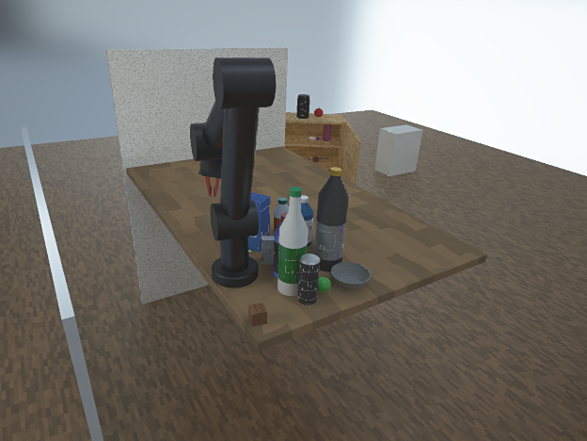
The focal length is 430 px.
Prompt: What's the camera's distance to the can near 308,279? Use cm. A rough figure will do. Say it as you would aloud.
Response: one hundred ten centimetres

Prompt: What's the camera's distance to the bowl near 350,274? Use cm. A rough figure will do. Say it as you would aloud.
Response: one hundred twenty-seven centimetres

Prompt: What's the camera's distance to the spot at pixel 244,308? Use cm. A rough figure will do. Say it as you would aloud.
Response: one hundred twelve centimetres

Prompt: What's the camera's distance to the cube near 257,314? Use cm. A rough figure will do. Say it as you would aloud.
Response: one hundred five centimetres

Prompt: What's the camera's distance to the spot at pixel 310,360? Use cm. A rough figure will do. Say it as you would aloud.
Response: two hundred four centimetres

